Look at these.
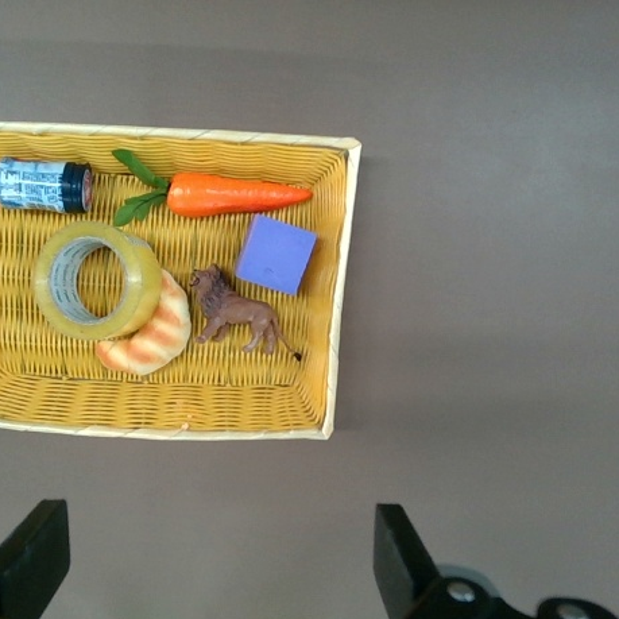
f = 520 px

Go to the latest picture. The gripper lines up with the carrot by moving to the left.
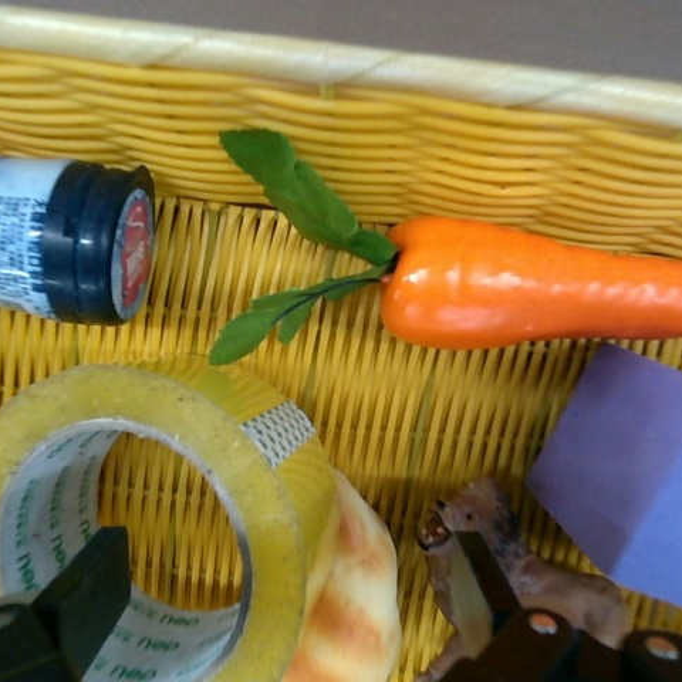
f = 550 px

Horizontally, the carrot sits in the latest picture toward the right.
